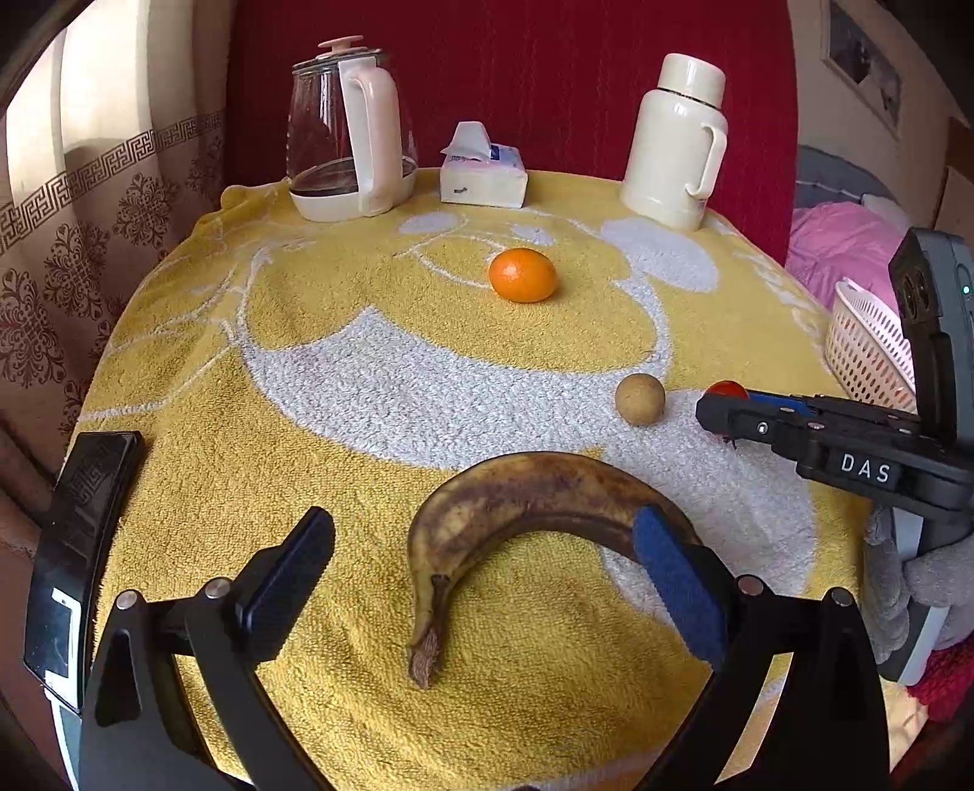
(1) If you kept only the pixel columns with index below width / 2, would the part of the yellow towel at (x=289, y=364) still be visible?
Solution: yes
(2) Would swinging the camera right bring the yellow towel at (x=289, y=364) closer to the middle of the image?
Solution: no
